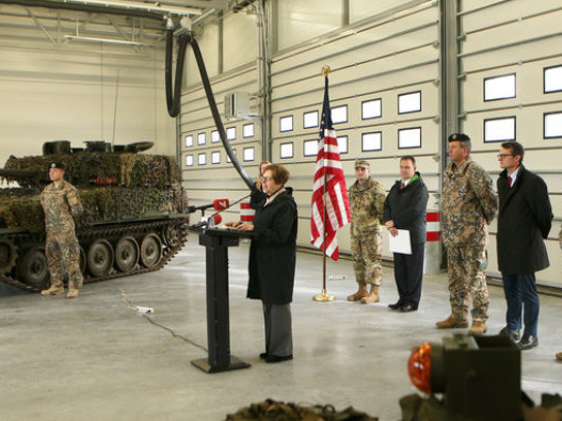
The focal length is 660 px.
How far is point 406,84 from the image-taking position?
1051 centimetres

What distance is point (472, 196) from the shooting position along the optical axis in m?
5.88

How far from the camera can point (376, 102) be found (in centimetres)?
1136

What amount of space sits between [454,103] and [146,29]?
14.0m

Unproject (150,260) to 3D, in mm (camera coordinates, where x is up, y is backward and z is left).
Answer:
(-817, -10960, 2109)

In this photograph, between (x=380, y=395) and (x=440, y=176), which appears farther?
(x=440, y=176)

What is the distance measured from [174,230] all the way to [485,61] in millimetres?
5816

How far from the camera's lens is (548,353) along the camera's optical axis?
514 centimetres

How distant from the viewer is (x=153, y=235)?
10981mm

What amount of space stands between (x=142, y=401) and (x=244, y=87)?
13.0 m

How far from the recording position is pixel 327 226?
758 cm

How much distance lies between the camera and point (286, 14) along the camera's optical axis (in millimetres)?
14659

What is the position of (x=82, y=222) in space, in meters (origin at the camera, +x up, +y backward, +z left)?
(-0.16, -9.37, 2.73)

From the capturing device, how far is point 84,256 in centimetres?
974

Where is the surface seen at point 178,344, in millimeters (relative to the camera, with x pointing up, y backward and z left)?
(-1164, -5813, 882)

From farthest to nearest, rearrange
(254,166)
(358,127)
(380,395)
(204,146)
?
(204,146)
(254,166)
(358,127)
(380,395)

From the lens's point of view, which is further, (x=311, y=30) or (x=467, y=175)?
(x=311, y=30)

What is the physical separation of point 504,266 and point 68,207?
5471mm

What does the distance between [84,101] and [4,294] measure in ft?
42.7

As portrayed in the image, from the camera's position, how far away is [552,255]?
7.92 meters

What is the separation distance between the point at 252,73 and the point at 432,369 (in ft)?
51.0

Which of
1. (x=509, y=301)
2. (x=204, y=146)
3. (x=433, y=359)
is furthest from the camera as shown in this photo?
(x=204, y=146)

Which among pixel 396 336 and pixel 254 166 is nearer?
pixel 396 336
